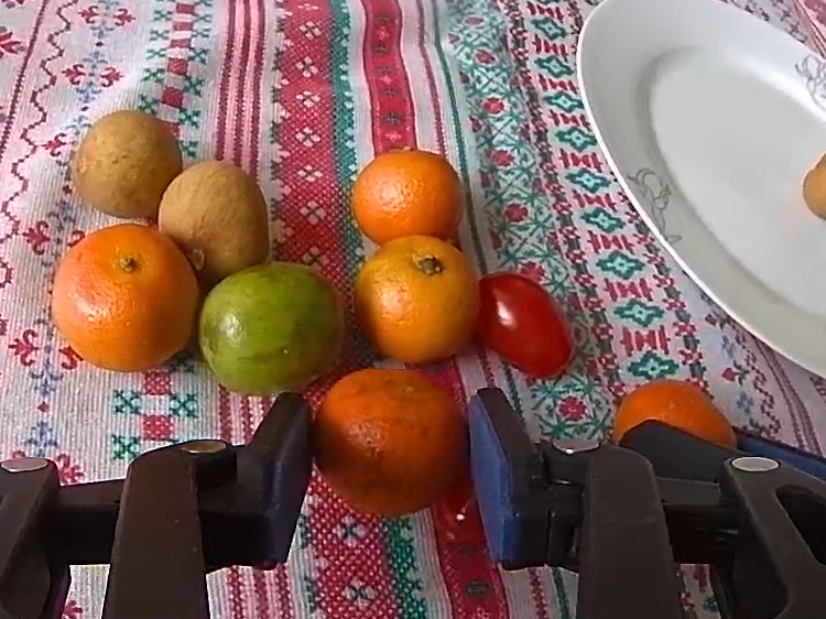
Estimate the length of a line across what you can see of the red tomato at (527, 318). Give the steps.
True size ~ 2.1 cm
Edges: (500, 359), (545, 291)
Size in pixels = sqrt((545 - 500)**2 + (359 - 291)**2) = 82 px
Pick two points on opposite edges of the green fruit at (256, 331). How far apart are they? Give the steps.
True size ~ 3.2 cm
Edges: (199, 345), (344, 312)
Size in pixels = sqrt((344 - 199)**2 + (345 - 312)**2) = 149 px
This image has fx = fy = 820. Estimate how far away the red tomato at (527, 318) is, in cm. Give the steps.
Depth = focal length * true size / size in pixels = 820 * 2.1 / 82 = 21.0 cm
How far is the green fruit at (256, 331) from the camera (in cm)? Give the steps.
Depth = focal length * true size / size in pixels = 820 * 3.2 / 149 = 17.6 cm
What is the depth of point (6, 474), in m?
0.089
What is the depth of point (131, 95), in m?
0.223
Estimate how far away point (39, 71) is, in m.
0.222
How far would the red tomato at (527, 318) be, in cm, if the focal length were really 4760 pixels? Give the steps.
Depth = focal length * true size / size in pixels = 4760 * 2.1 / 82 = 121.9 cm
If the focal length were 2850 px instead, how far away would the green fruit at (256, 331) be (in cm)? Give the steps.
Depth = focal length * true size / size in pixels = 2850 * 3.2 / 149 = 61.2 cm
